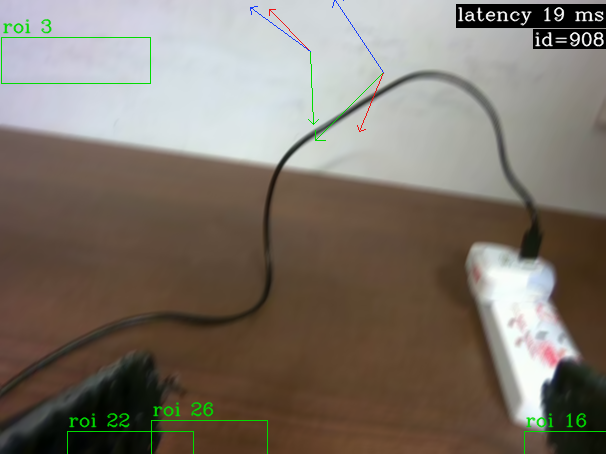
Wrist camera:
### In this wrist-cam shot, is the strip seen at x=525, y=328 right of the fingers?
Yes

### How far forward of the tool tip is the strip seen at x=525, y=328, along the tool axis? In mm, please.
201

